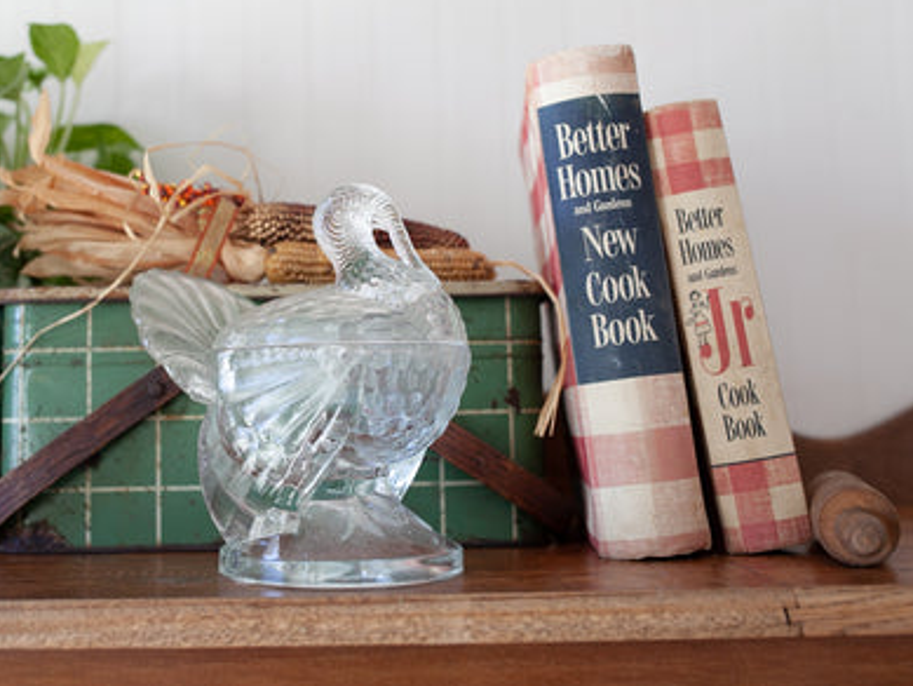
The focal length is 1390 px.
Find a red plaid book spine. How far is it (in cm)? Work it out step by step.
Pixel: (611, 301)
Edges: (569, 52), (653, 555)
Apparent size = √((653 − 569)² + (555 − 52)²) = 510 px
Actual size ≈ 24.9 cm
Depth = focal length × actual size / apparent size = 1390 × 24.9 / 510 = 67.9 cm
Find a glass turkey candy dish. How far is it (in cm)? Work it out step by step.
Pixel: (318, 405)
Edges: (318, 207), (327, 583)
Apparent size = √((327 − 318)² + (583 − 207)²) = 376 px
Actual size ≈ 16.7 cm
Depth = focal length × actual size / apparent size = 1390 × 16.7 / 376 = 61.7 cm
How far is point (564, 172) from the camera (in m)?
0.689
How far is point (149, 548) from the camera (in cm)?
72.9
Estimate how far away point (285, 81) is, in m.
0.951
